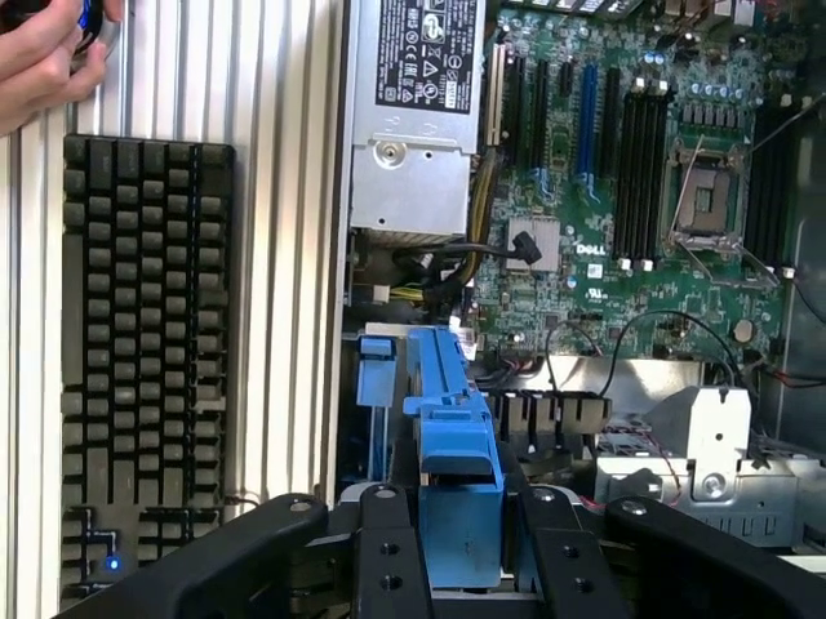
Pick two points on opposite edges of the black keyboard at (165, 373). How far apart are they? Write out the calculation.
Physical span ≈ 12.2 cm
Opposite edges: (61, 370), (225, 375)
Apparent span = √((225 - 61)² + (375 - 370)²) = 164 px
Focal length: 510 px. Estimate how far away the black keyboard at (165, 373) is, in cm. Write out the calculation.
Depth = focal length × physical span / apparent span = 510 × 12.2 / 164 = 37.9 cm
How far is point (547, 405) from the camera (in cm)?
36.6
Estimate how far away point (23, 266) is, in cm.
40.5
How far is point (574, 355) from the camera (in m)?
0.446
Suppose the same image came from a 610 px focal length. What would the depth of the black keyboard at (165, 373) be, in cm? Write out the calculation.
Depth = focal length × physical span / apparent span = 610 × 12.2 / 164 = 45.4 cm
